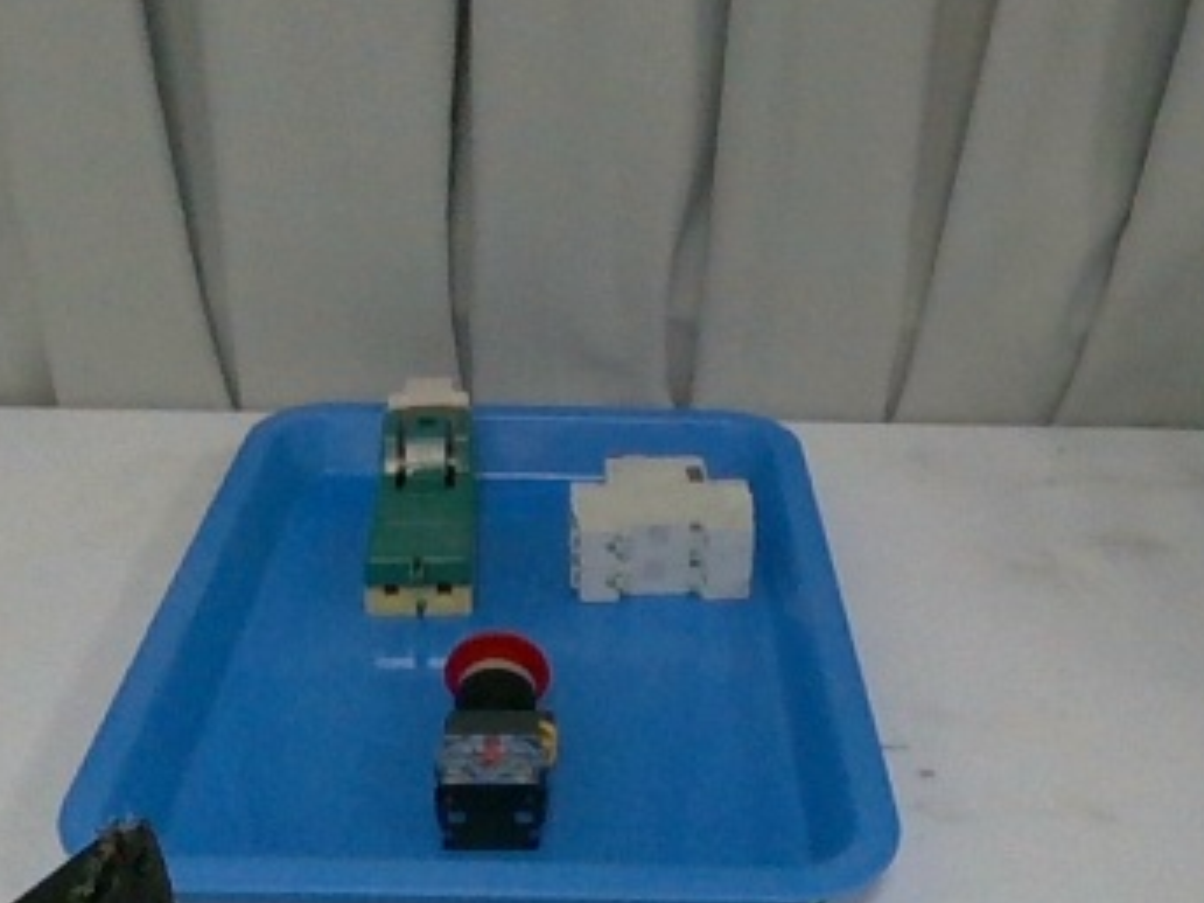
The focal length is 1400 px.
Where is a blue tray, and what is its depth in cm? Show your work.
Pixel: (271, 729)
Endpoints: (142, 648), (856, 668)
Span in the image = sqrt((856 - 142)**2 + (668 - 648)**2) = 714 px
Actual span ~ 25.8 cm
Depth = focal length * actual span / span in the image = 1400 * 25.8 / 714 = 50.6 cm
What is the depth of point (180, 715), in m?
0.498
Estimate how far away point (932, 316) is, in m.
0.698
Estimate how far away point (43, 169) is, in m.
0.646
